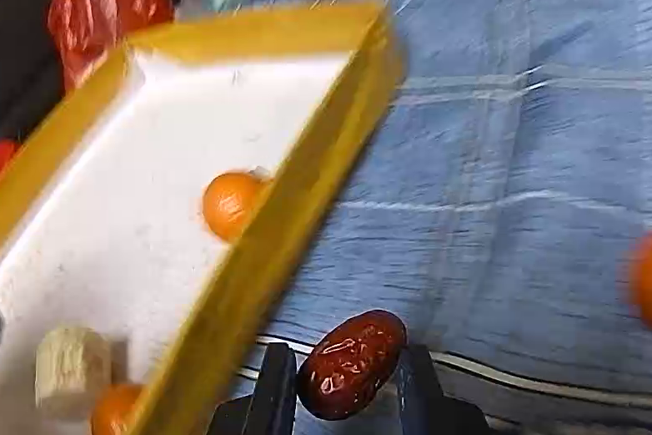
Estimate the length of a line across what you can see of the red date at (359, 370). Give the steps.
Real span ≈ 1.8 cm
Opposite edges: (323, 339), (381, 388)
Span in pixels = √((381 - 323)² + (388 - 339)²) = 76 px
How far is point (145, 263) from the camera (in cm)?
24.5
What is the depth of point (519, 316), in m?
0.16
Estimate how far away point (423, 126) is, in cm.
23.9
